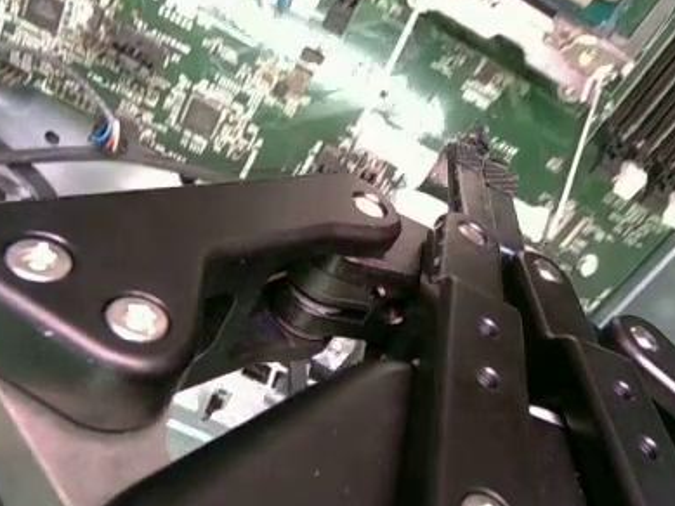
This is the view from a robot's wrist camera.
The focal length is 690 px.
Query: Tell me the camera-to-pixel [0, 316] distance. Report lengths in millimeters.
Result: 70 mm
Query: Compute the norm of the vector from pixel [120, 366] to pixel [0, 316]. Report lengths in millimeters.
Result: 12 mm
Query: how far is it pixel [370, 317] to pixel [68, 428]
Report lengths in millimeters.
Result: 56 mm
